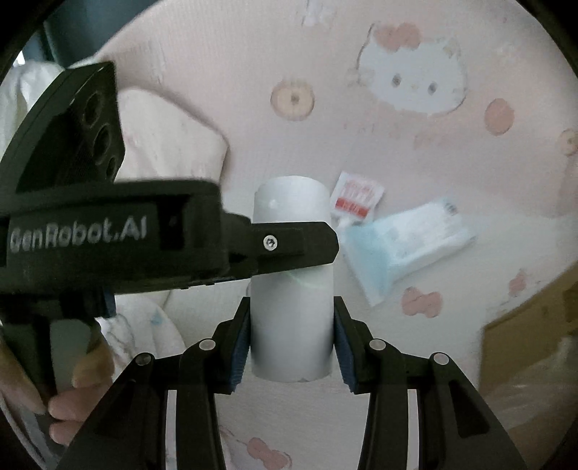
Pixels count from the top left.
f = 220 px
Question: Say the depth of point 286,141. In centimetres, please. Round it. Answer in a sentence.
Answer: Point 286,141 is at a depth of 37 cm.

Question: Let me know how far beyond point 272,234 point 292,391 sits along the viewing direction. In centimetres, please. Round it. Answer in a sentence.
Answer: Depth-wise, point 292,391 exceeds point 272,234 by 14 cm.

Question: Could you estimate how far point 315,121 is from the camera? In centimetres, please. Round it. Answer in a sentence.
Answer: The estimated depth of point 315,121 from the camera is 37 cm.

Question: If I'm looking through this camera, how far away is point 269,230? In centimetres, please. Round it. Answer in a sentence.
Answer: From where the picture was taken, point 269,230 is about 8 cm away.

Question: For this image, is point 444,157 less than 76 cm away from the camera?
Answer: Yes

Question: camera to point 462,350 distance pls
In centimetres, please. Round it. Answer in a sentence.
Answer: From where the picture was taken, point 462,350 is about 19 cm away.

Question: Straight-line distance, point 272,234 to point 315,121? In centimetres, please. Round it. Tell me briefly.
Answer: Straight-line distance, point 272,234 to point 315,121: 37 cm.

